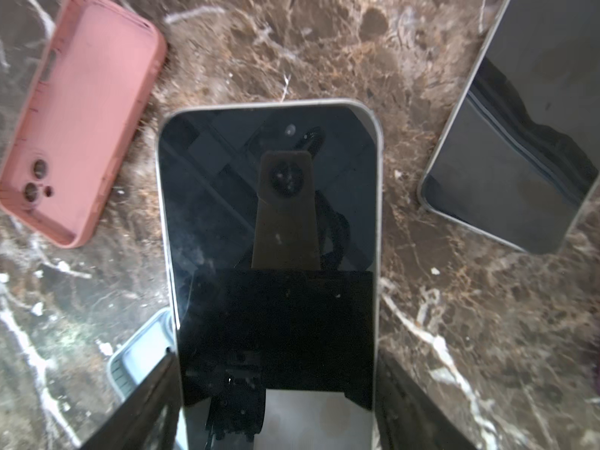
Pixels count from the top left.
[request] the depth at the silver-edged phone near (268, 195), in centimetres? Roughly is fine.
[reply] It's roughly 8 centimetres from the lens.
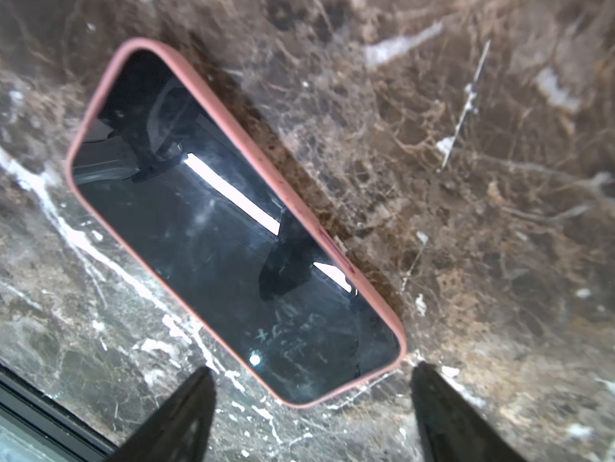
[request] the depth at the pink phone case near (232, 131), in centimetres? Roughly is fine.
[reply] It's roughly 9 centimetres from the lens.
